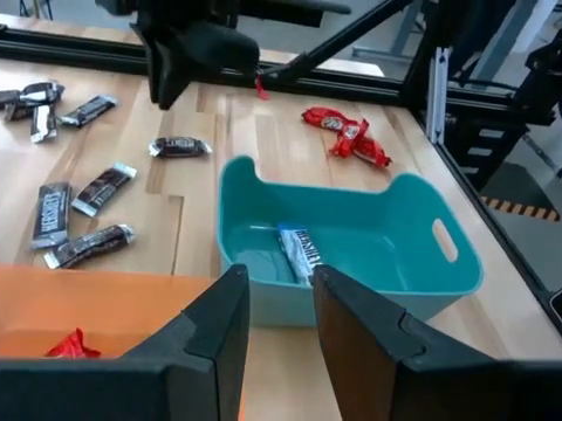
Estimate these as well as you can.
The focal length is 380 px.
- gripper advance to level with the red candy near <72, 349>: 10.7 centimetres
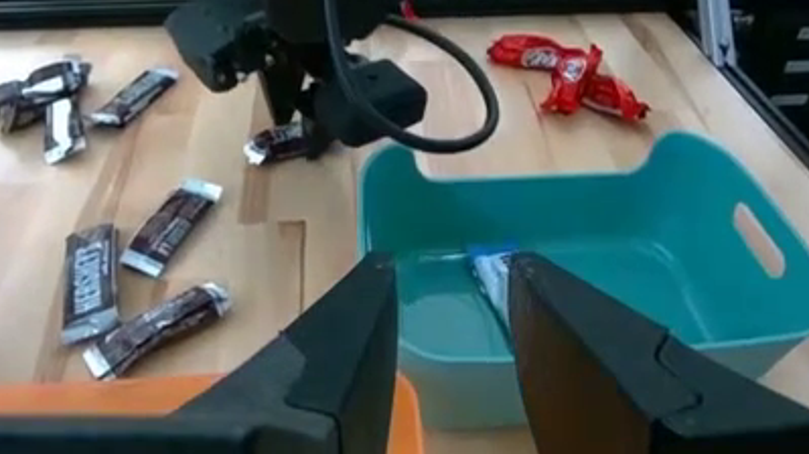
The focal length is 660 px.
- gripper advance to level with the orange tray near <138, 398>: 11.3 centimetres
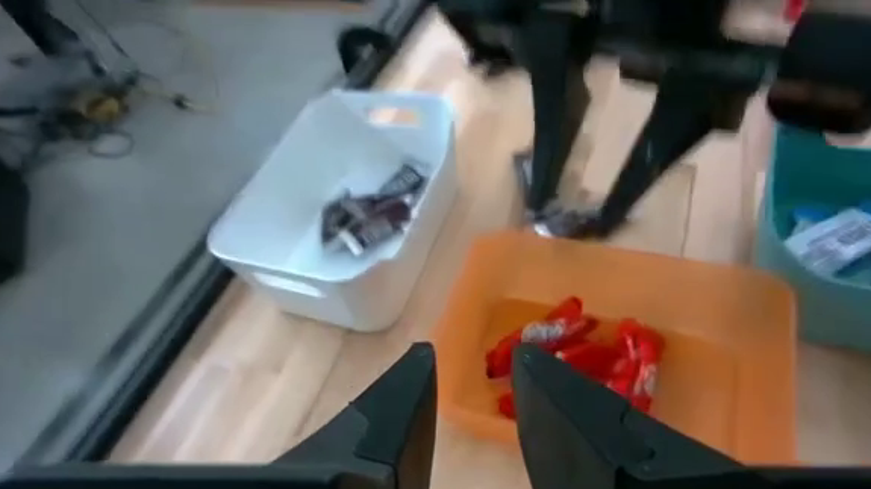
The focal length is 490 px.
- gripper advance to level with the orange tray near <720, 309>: 17.6 centimetres
